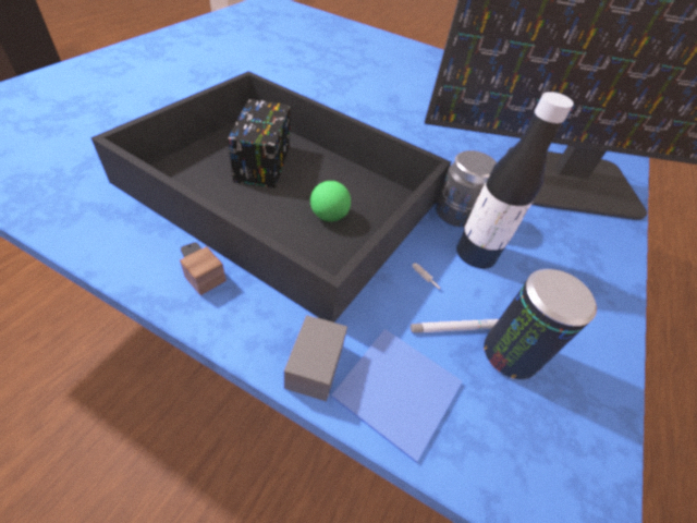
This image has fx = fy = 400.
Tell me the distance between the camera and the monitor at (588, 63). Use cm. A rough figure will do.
Looking through the camera, the monitor at (588, 63) is about 57cm away.
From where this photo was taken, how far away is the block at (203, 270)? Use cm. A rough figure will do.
The block at (203, 270) lies at roughly 45cm from the camera.
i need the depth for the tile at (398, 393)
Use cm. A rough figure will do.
The distance from the camera to the tile at (398, 393) is 41cm.
